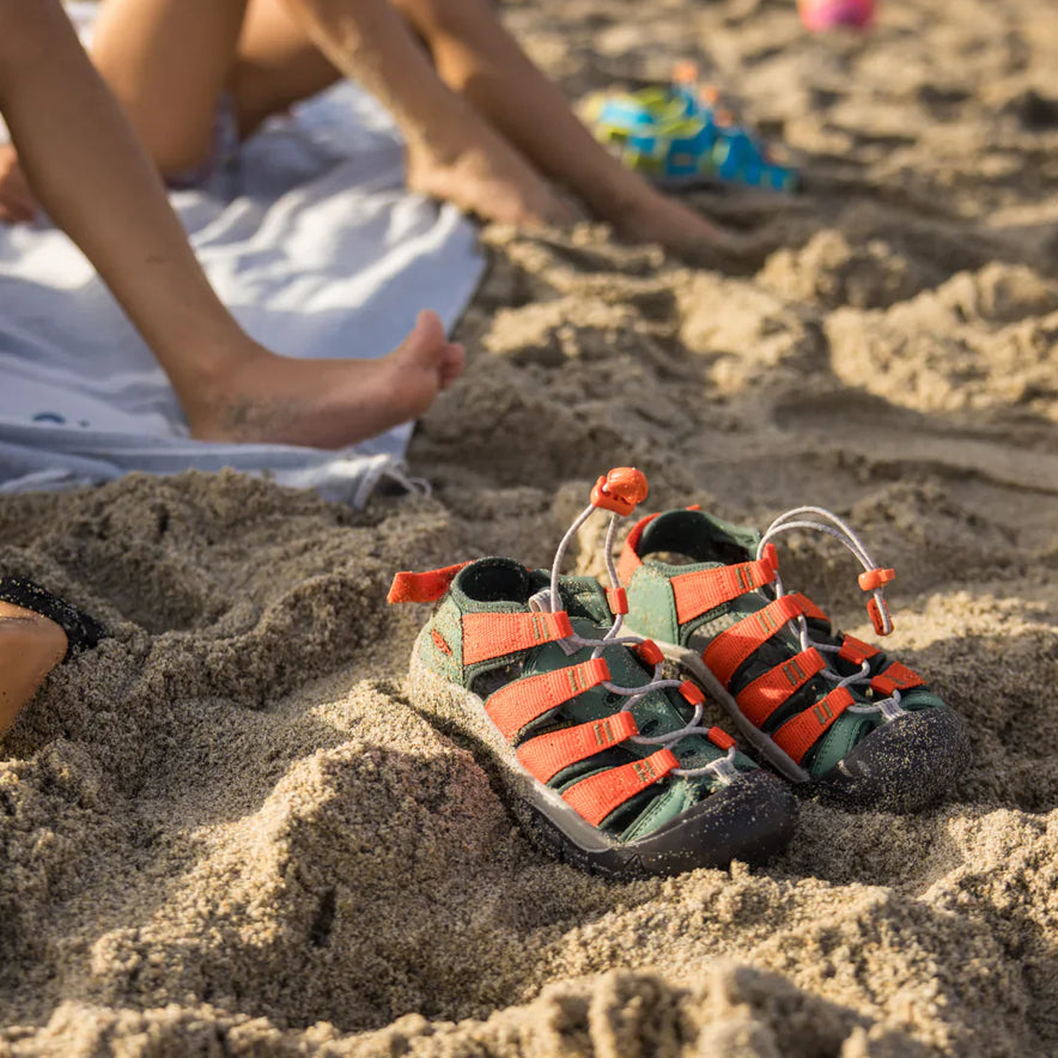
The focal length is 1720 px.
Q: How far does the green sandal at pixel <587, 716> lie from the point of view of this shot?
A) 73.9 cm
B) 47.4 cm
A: A)
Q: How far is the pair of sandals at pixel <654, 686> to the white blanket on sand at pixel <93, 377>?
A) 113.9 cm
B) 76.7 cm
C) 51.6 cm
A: C)
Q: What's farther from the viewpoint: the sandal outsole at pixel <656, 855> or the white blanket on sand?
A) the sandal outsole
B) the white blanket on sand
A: B)
